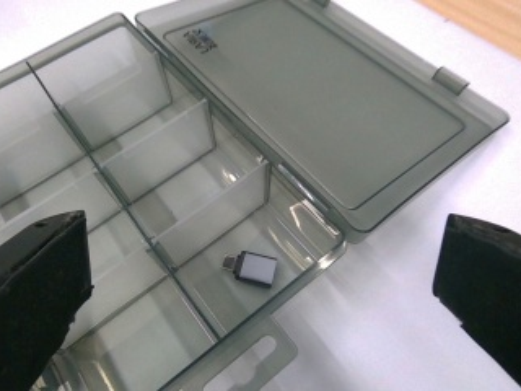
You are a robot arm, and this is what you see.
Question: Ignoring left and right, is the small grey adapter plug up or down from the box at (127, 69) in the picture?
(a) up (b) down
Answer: b

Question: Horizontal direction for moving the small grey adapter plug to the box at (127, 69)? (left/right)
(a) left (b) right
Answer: a

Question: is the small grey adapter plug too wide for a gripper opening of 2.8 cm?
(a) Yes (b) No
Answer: b

